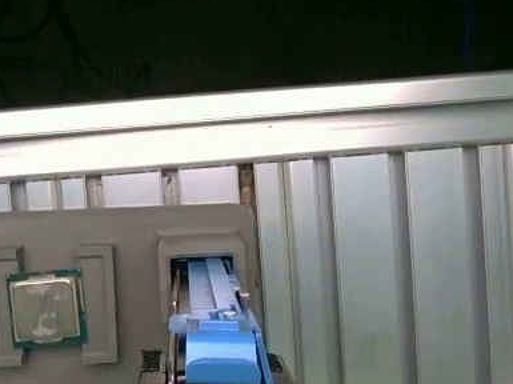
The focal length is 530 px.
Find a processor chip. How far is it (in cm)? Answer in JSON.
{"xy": [44, 310], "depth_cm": 25.8}
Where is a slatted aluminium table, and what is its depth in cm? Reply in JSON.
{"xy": [400, 243], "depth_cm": 27.9}
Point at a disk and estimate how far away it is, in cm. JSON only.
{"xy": [224, 368], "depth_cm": 12.4}
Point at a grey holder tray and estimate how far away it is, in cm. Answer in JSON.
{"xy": [119, 227], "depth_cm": 26.8}
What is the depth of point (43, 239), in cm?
26.7
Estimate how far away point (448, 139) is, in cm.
27.7
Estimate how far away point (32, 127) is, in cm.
27.4
